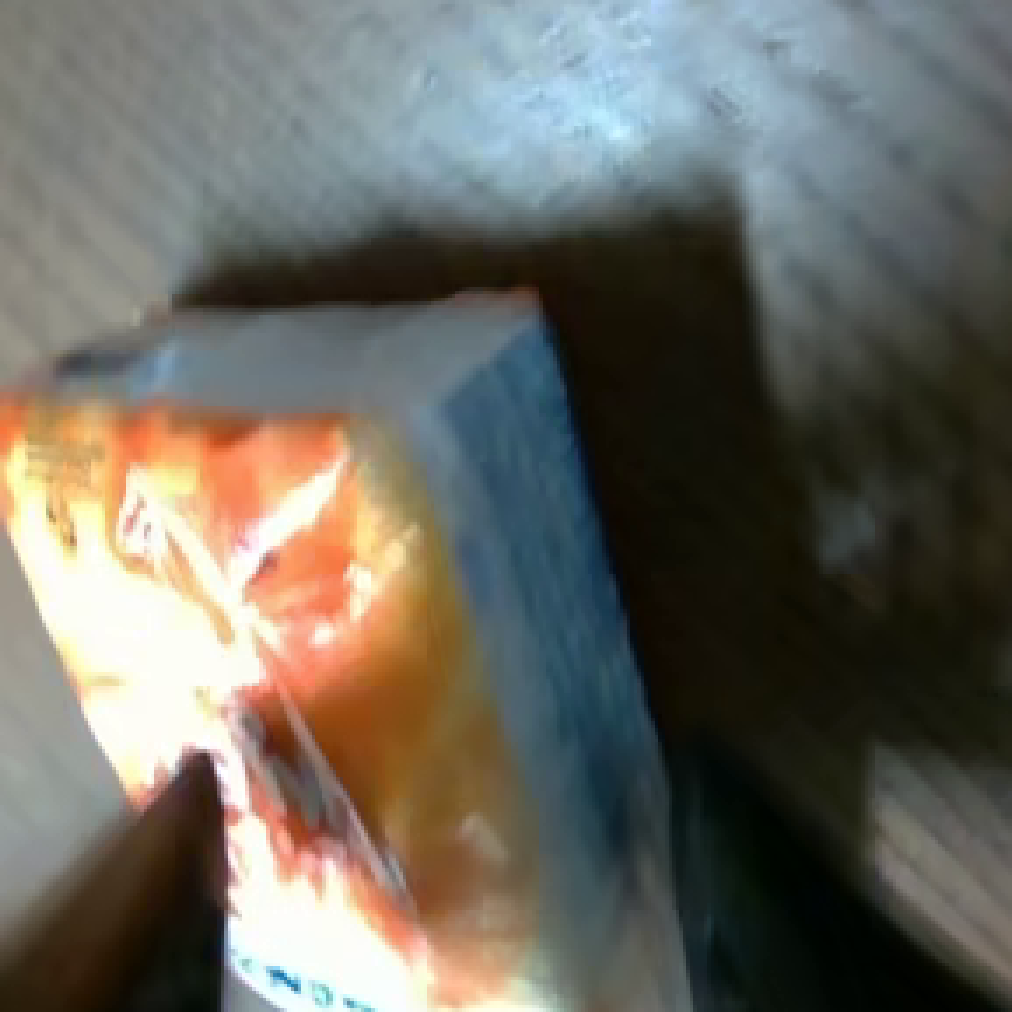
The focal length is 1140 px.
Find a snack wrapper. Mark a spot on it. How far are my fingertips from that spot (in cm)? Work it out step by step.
Where the fingertips would meet: pixel (414, 833), depth ~ 9.5 cm
Snack wrapper: pixel (292, 491), depth ~ 7.8 cm
Ahead = object depth - fingertip depth = 7.8 - 9.5 = -1.7 cm
Right of the fingertips ~ -0.8 cm
Down from the fingertips ~ -3.0 cm
Total distance = sqrt(ahead**2 + right**2 + down**2) = sqrt((-1.7)**2 + (-0.8)**2 + (-3.0)**2) = 3.5 cm
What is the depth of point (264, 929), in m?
0.10
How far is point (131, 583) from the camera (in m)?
0.09
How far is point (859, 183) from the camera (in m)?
0.07
